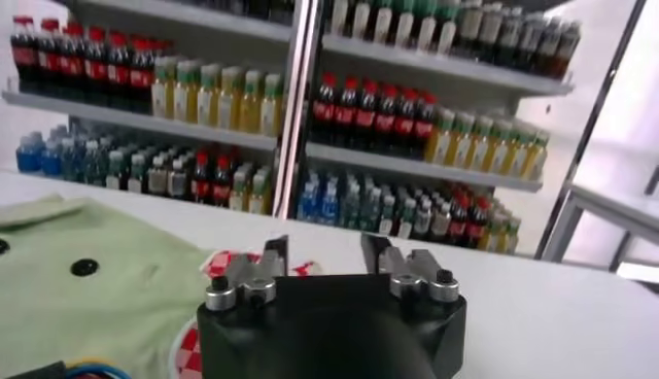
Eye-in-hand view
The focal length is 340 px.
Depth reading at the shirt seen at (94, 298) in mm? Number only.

224

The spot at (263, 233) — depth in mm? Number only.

347

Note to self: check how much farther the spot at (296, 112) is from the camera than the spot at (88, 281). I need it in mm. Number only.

798

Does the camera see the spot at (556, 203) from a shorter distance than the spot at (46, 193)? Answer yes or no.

No.

